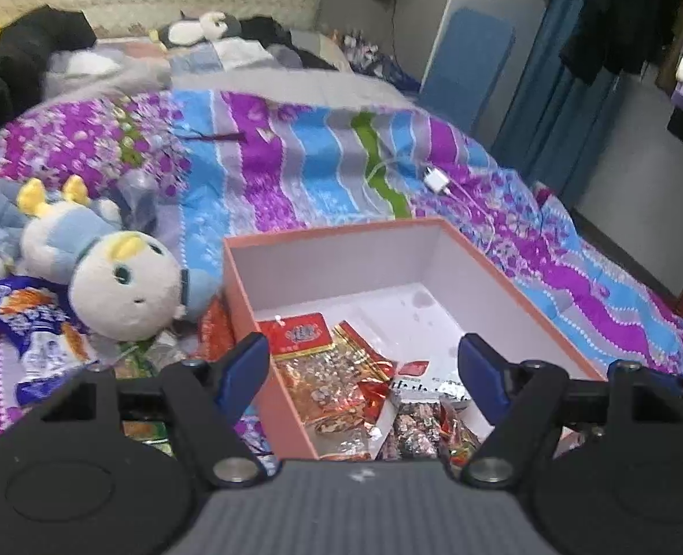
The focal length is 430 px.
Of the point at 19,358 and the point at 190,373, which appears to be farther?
the point at 19,358

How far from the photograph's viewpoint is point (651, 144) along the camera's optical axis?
1.76 m

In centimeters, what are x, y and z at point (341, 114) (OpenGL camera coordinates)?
(-0.2, 33.0, -83.6)

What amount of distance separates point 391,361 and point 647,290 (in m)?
0.66

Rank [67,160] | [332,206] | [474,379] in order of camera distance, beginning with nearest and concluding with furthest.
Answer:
[474,379] < [67,160] < [332,206]

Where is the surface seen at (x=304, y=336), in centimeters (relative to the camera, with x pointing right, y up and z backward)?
(-4.3, -6.9, -49.7)

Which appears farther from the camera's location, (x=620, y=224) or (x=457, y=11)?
(x=620, y=224)

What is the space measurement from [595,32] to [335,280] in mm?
1261

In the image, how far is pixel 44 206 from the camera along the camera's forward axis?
433 millimetres

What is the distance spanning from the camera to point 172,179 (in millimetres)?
645

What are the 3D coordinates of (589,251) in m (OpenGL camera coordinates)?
(0.536, 0.047, -0.826)

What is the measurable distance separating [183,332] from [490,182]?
2.445 ft

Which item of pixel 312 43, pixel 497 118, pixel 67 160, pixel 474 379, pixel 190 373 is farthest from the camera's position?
pixel 497 118

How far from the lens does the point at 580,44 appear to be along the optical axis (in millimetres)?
1152

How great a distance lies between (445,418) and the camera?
0.41 m

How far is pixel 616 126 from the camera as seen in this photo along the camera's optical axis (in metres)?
1.92

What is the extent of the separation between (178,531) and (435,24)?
7.031ft

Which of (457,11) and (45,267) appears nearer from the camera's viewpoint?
(45,267)

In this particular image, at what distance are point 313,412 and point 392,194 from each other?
0.53 metres

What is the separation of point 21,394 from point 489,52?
74.16 inches

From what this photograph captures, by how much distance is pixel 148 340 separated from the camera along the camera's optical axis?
45.1cm

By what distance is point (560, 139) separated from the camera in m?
2.12

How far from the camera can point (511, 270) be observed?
0.73 meters
